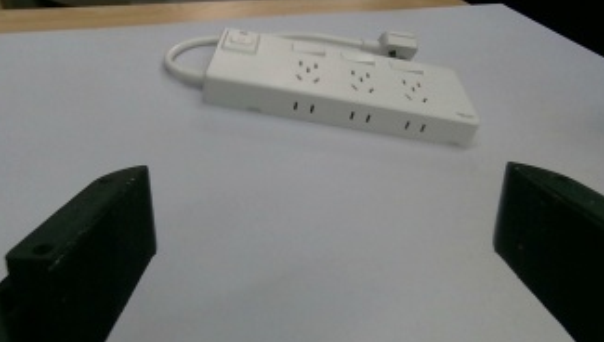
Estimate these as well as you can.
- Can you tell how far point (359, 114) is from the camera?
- 0.31 meters
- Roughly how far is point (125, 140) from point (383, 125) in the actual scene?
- 0.19 meters
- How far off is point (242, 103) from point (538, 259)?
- 0.25 meters
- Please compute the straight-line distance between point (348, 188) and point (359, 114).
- 0.07 meters
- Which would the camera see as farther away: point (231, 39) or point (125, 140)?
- Point (231, 39)
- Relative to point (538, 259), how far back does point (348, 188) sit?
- 0.18 meters
